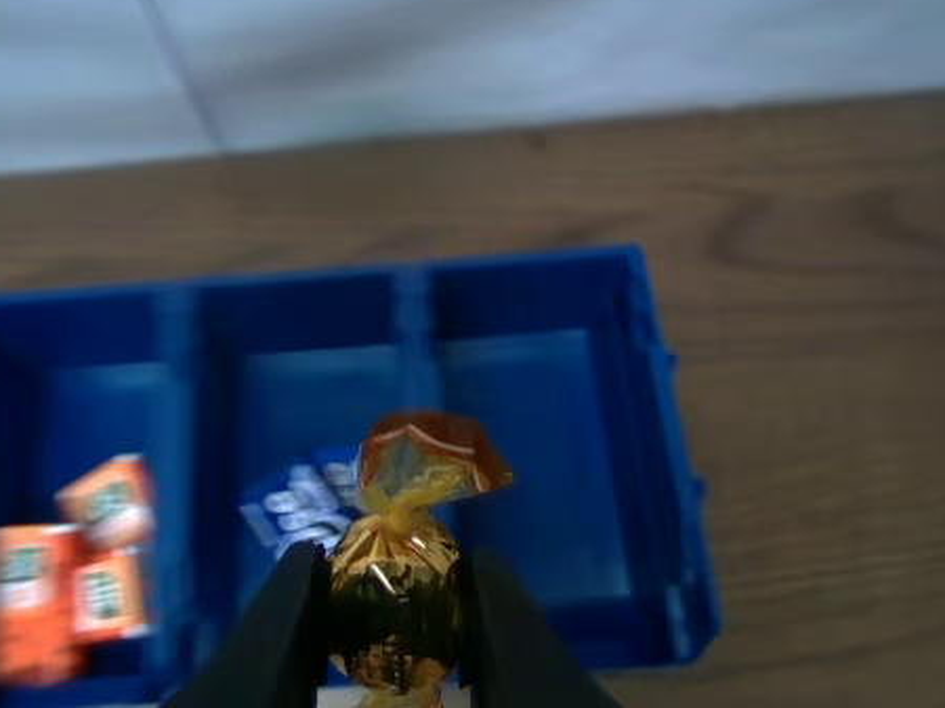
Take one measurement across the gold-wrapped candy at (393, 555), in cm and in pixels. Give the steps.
Real size ≈ 1.6 cm
Edge pixels: (341, 542), (458, 573)
Size in the image = √((458 − 341)² + (573 − 542)²) = 121 px
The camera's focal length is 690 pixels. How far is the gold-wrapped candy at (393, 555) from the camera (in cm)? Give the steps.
Depth = focal length × real size / size in the image = 690 × 1.6 / 121 = 9.1 cm
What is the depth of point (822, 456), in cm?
34.3
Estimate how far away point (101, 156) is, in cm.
40.5
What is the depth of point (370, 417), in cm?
34.9
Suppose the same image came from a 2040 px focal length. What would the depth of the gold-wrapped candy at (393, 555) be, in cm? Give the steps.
Depth = focal length × real size / size in the image = 2040 × 1.6 / 121 = 27.0 cm
